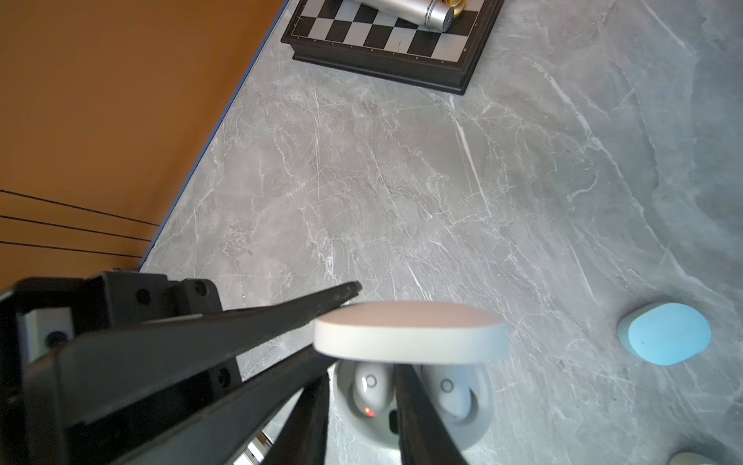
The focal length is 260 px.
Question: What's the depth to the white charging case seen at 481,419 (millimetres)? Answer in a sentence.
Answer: Its depth is about 86 mm.

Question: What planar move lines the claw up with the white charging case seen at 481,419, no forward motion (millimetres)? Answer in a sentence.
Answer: You'd go 39 mm to the right and 4 mm down.

